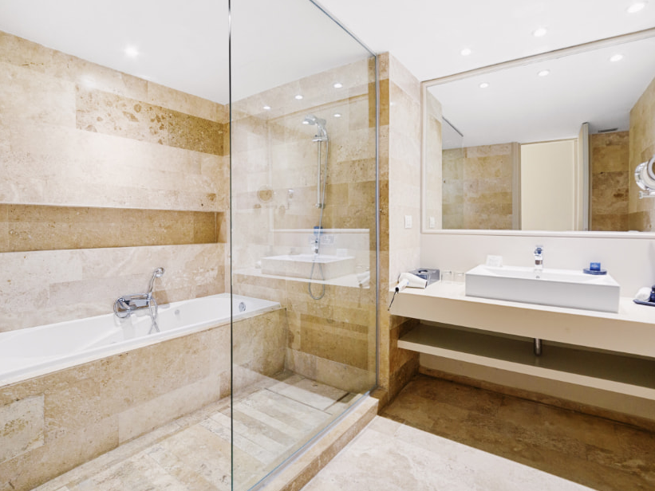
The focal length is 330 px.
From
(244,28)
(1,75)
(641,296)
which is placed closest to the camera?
(244,28)

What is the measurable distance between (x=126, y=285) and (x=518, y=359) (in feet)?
9.72

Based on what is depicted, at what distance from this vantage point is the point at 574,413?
2.20 meters

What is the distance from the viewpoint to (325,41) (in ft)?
6.03

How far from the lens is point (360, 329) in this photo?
2.18 meters

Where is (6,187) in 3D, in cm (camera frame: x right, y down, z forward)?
(-204, -37, 219)

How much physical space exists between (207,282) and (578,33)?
349 centimetres

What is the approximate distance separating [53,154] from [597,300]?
3.47 m

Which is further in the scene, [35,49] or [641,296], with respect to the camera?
[35,49]

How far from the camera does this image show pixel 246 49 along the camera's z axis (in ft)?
4.31

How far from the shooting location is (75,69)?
246cm

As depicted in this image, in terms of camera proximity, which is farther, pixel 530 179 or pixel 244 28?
pixel 530 179

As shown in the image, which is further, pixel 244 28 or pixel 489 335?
pixel 489 335

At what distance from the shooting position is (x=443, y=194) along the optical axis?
102 inches

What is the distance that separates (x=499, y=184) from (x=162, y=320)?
2977 mm

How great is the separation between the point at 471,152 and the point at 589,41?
0.91m

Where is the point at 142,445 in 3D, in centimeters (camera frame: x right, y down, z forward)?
(-107, 116, 201)

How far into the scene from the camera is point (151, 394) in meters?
2.10

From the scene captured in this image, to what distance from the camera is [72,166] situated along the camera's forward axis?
2.46 metres

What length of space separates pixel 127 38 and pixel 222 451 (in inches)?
107

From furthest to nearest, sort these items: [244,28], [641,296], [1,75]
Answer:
1. [1,75]
2. [641,296]
3. [244,28]

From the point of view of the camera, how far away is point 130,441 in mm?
2040

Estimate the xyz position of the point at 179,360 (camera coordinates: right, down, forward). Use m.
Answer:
(-0.96, 0.75, 2.23)
